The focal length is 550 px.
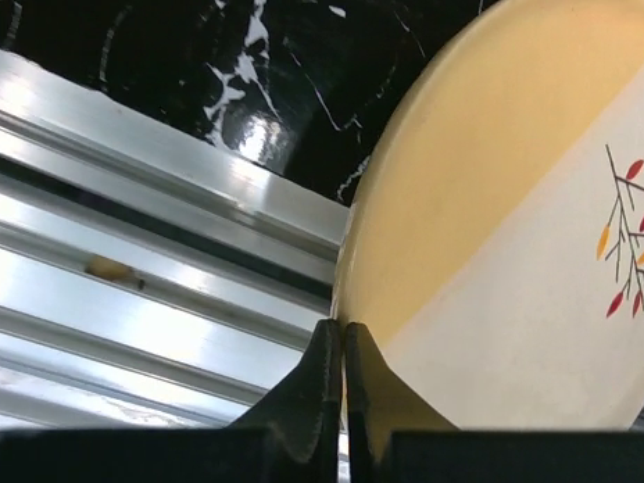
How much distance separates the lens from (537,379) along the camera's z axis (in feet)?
0.68

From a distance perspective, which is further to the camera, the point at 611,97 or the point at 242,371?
the point at 242,371

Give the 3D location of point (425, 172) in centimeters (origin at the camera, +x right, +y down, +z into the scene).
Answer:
(3.1, -2.0, 16.0)

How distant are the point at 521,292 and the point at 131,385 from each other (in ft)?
0.50

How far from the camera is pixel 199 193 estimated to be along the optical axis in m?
0.21

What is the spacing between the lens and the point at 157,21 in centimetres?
19.2

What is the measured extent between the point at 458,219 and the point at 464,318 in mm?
35

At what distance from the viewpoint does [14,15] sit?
7.18 inches

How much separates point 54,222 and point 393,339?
0.417 ft

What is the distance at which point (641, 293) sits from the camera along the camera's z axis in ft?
0.75

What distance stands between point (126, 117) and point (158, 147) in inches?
0.57

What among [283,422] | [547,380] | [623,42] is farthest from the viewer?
[547,380]

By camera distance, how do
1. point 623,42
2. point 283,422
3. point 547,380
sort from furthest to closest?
point 547,380 → point 623,42 → point 283,422

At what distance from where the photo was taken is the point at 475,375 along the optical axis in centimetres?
19.0

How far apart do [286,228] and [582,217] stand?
11.6cm

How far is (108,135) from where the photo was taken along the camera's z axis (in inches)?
7.73

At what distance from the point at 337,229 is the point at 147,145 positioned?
7.9cm

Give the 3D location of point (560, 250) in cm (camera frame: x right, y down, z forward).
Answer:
(9.1, 0.3, 20.4)

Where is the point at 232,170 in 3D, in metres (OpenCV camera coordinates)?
(-0.033, -0.027, 0.207)

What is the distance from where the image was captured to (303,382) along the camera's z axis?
99mm

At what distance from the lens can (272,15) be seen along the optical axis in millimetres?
199

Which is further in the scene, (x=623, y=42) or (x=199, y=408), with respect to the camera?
(x=199, y=408)
